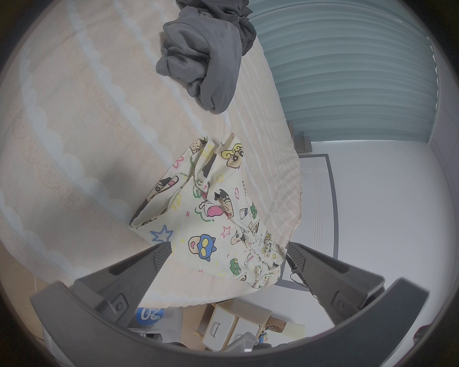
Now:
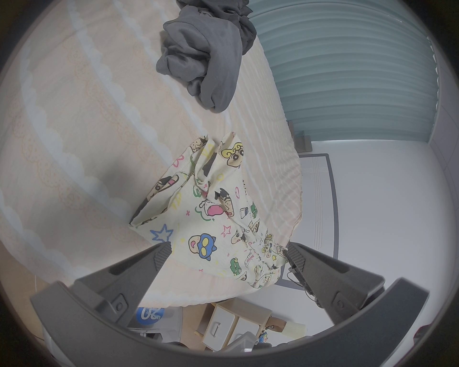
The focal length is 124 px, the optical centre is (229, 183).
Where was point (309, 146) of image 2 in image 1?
[309, 146]
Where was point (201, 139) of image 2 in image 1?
[201, 140]
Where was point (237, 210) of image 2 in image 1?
[237, 211]
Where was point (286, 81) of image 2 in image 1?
[286, 82]
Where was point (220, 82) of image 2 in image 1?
[219, 83]
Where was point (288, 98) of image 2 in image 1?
[287, 98]
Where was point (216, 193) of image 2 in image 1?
[216, 194]
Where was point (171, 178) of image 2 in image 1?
[171, 179]
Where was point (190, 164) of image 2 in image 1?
[190, 166]
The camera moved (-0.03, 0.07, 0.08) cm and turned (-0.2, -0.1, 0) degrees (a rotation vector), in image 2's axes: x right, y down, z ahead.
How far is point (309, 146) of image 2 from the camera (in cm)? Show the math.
Same point in image 1: (309, 146)
Lens distortion: too large to triangulate
Depth by eye ≈ 146.1 cm
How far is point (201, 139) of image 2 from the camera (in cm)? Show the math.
Same point in image 1: (201, 140)
Lens distortion: small
Without the rotation = (201, 140) rotated by (0.2, 0.1, 0) degrees = (201, 140)
Parallax in y = 140 − 139 = 1 px, too small to triangulate
Depth by eye ≈ 18.2 cm
